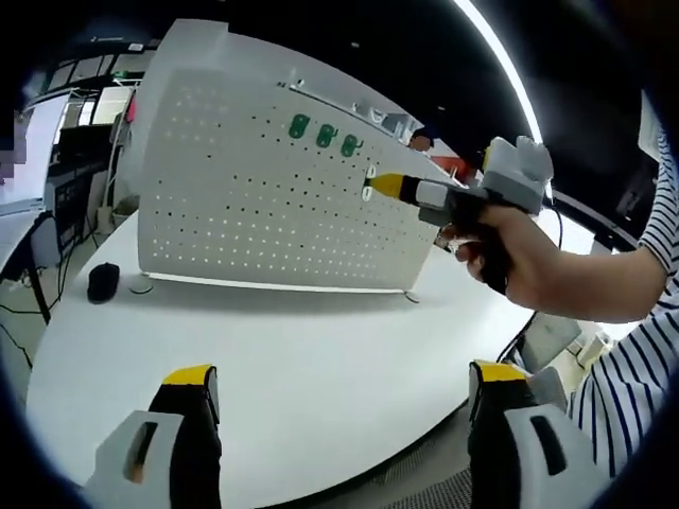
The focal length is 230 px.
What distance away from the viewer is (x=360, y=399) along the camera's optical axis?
10.52 inches

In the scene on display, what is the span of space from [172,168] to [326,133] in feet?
0.878

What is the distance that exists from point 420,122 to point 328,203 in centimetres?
367.4

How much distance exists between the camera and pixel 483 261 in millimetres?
182

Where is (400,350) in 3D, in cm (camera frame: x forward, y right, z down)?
(39.9, 11.4, 17.0)

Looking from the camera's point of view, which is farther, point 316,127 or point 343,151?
point 343,151

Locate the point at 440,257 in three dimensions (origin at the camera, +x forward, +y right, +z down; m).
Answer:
(1.528, 0.725, -0.035)

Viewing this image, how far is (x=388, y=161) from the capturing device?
43.3 cm

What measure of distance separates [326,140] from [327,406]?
0.413 meters

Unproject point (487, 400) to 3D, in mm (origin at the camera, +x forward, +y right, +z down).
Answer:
(64, 59, 56)

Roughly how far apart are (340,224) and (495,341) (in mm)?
591

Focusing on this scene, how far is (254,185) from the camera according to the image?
338mm

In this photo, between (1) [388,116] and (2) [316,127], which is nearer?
(2) [316,127]

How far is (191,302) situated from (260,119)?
1.050 ft

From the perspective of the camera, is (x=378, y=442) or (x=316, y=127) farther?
(x=316, y=127)

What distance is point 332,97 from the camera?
2.401 metres

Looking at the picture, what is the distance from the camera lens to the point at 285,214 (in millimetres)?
389

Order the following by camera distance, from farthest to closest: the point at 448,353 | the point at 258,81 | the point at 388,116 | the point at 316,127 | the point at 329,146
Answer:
the point at 388,116, the point at 448,353, the point at 329,146, the point at 316,127, the point at 258,81

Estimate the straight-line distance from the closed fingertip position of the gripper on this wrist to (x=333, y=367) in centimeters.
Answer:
21.5

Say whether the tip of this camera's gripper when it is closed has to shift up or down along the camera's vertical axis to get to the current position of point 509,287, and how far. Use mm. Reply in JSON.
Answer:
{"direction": "up", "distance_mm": 26}

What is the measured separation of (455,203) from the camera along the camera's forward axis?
0.178 metres

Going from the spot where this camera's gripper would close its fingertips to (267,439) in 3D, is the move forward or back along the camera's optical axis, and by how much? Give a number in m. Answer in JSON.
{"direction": "forward", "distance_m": 0.047}

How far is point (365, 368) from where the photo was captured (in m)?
0.328

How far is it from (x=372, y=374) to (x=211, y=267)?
33.6 centimetres

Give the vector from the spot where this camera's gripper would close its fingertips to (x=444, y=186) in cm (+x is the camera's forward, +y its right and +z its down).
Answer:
(5.3, 9.4, -11.8)

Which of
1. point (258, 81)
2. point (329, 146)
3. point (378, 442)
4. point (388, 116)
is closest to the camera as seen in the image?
point (378, 442)

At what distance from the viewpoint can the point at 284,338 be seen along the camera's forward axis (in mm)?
332
